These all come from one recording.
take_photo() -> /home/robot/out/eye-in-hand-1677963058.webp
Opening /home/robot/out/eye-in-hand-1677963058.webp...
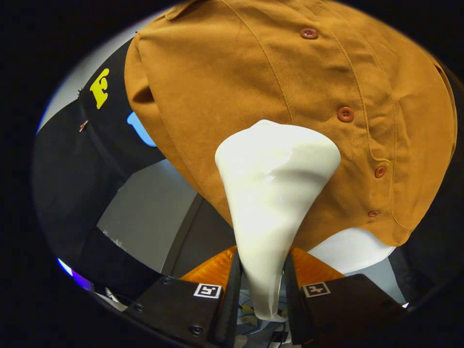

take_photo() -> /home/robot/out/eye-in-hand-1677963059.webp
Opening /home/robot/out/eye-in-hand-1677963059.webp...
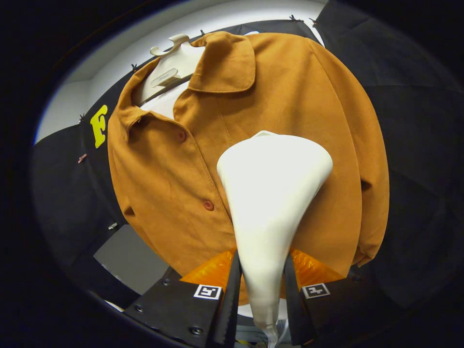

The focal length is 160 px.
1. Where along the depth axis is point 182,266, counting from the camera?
25.3cm
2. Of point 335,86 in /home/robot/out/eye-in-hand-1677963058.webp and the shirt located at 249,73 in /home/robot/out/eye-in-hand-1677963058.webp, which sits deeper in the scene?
the shirt located at 249,73 in /home/robot/out/eye-in-hand-1677963058.webp
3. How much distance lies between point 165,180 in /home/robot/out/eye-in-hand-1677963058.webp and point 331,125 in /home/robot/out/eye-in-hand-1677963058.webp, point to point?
36.5cm
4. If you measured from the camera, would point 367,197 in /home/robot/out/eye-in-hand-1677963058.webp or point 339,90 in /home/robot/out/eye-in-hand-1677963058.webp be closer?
point 339,90 in /home/robot/out/eye-in-hand-1677963058.webp
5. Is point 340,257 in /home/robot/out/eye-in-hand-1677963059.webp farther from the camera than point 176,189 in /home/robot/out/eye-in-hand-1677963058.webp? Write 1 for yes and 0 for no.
0
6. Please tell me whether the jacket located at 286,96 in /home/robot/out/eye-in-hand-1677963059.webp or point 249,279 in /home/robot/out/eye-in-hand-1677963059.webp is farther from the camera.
the jacket located at 286,96 in /home/robot/out/eye-in-hand-1677963059.webp
